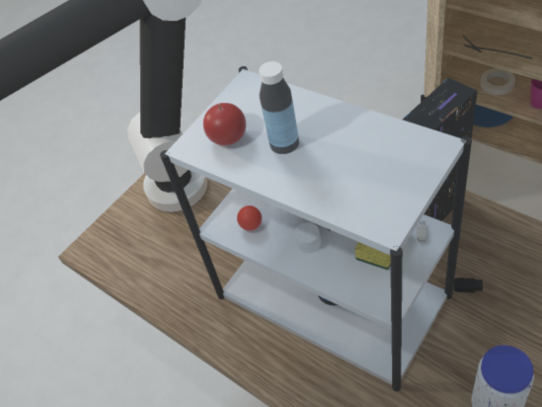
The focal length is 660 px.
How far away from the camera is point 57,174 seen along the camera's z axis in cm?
267.1

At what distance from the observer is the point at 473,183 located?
2328 millimetres

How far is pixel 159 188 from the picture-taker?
1.46 m

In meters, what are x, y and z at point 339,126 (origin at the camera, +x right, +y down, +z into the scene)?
(0.099, -0.111, 0.969)

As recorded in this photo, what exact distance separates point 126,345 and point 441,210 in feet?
4.02

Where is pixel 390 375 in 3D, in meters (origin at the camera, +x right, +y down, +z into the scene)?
(0.206, 0.297, 1.137)

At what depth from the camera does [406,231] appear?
836 millimetres

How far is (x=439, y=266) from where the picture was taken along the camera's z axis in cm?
127.7

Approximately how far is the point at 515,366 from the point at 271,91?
0.54m

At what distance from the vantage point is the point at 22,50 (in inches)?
41.88

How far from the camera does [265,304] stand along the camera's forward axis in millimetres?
1263

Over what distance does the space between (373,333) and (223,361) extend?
0.28 meters

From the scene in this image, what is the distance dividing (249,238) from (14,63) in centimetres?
47.6

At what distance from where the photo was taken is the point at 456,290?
1.23 m

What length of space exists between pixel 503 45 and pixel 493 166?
42.0 cm

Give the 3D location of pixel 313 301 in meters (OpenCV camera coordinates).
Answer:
(0.080, 0.186, 1.251)

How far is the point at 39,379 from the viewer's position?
2.09 meters

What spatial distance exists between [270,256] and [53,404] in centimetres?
127.7
